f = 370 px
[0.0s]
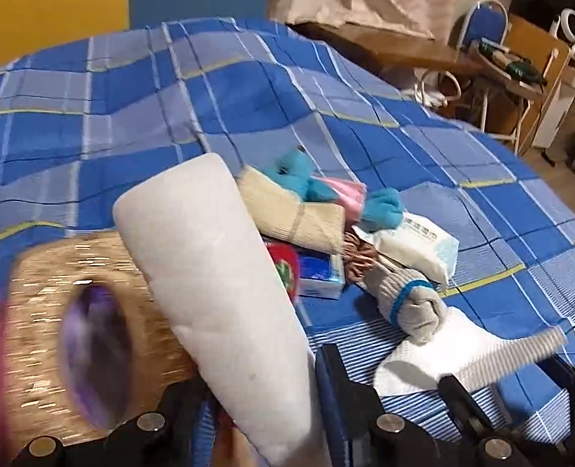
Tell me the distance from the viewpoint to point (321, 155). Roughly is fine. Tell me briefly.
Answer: Its depth is about 49 centimeters.
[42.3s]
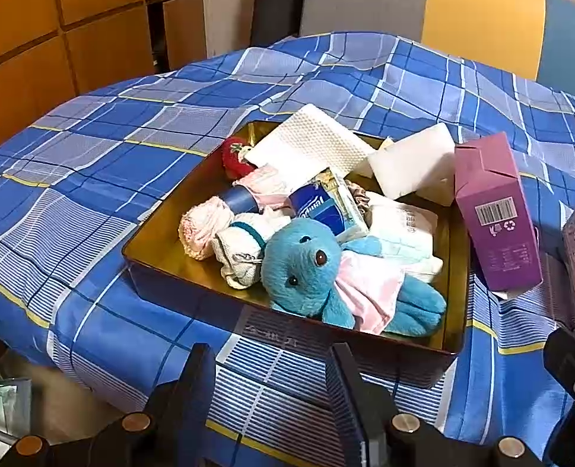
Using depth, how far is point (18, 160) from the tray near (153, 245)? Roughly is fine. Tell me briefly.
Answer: About 43 centimeters apart.
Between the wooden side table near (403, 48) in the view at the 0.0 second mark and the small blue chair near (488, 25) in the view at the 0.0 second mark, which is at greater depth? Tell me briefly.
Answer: That would be the small blue chair.
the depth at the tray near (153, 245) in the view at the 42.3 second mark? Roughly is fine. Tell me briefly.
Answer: It's about 33 centimeters away.
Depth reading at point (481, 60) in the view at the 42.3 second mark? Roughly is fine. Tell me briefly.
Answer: Somewhere near 90 centimeters.
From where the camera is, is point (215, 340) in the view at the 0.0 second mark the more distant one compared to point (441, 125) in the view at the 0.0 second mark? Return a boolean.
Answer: False
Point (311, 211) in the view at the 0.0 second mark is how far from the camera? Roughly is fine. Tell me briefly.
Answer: It's roughly 33 centimeters from the lens.
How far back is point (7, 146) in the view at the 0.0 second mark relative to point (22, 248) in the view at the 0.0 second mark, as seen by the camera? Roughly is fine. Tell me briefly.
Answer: Estimated 14 centimeters.
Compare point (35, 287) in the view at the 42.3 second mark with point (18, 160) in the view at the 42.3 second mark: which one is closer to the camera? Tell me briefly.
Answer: The closer one is point (35, 287) in the view at the 42.3 second mark.
